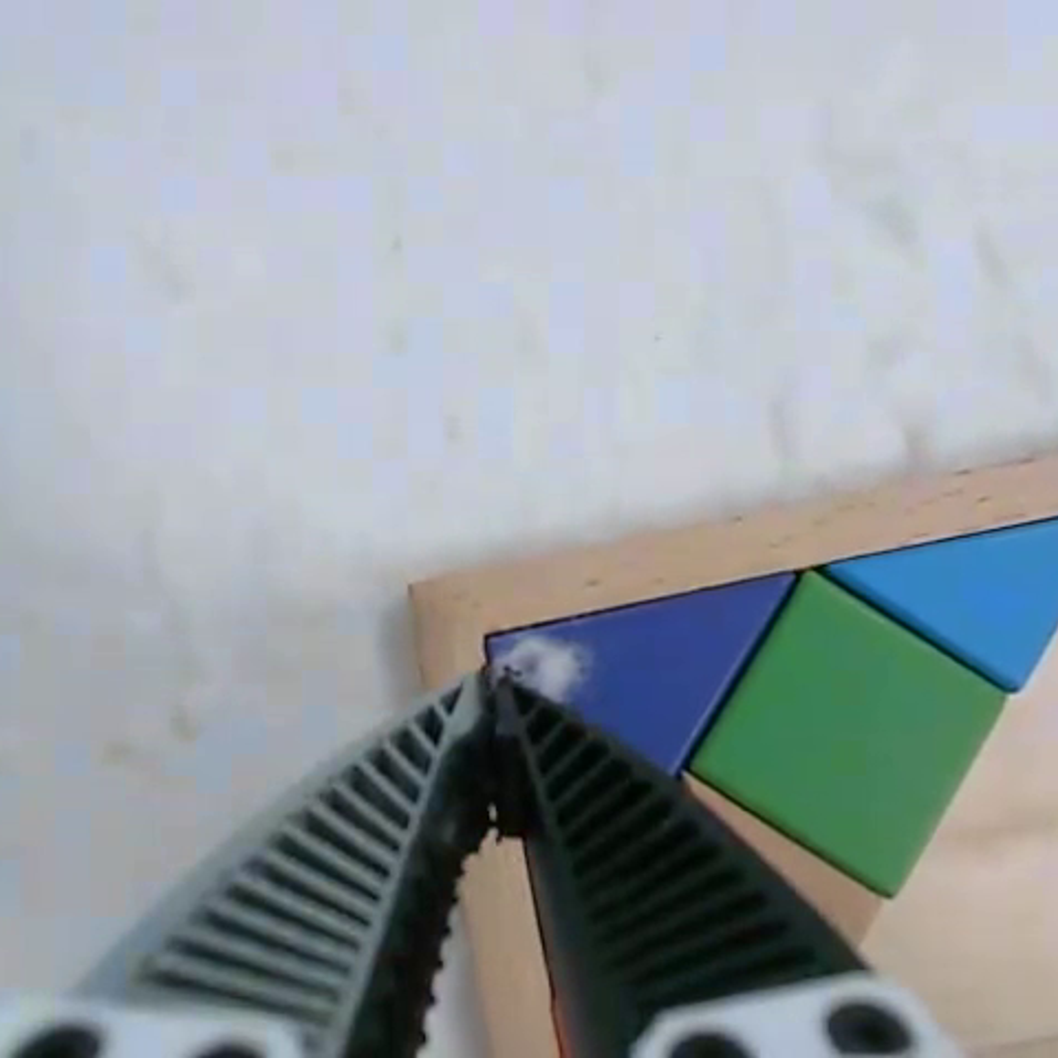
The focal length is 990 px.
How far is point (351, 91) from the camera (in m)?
0.168
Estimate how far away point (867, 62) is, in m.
0.173
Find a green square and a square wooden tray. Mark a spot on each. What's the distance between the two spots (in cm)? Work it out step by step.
Green square: at (849, 728), depth ~ 14.8 cm
Square wooden tray: at (770, 543), depth ~ 15.6 cm
Offset in the image plane ~ 2.9 cm
Depth offset = 15.6 - 14.8 = 0.8 cm
Straight-line distance = sqrt(offset in the image plane**2 + depth offset**2) = sqrt(2.9**2 + 0.8**2) = 3.0 cm
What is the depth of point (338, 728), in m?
0.153
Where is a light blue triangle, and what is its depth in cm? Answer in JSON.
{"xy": [977, 587], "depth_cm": 15.4}
